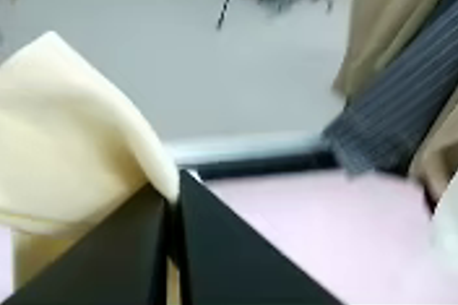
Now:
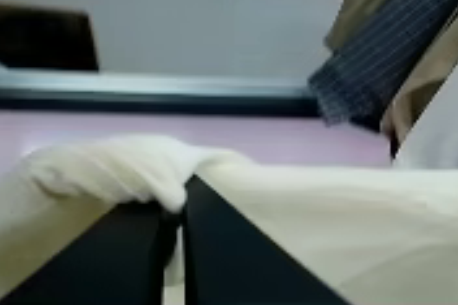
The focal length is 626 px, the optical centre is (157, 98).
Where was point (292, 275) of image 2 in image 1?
on the gripper
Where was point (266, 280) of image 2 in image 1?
on the gripper
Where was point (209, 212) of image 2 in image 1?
on the gripper
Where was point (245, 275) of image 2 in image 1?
on the gripper
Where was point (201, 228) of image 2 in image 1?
on the gripper
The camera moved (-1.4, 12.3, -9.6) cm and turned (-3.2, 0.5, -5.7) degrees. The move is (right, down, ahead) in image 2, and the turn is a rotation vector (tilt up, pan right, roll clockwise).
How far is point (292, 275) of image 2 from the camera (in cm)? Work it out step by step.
In image 1: it moves with the camera, so can't triangulate
Depth by eye ≈ 12.7 cm
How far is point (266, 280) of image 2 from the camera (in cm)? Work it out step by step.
In image 1: it moves with the camera, so can't triangulate
Depth by eye ≈ 12.7 cm
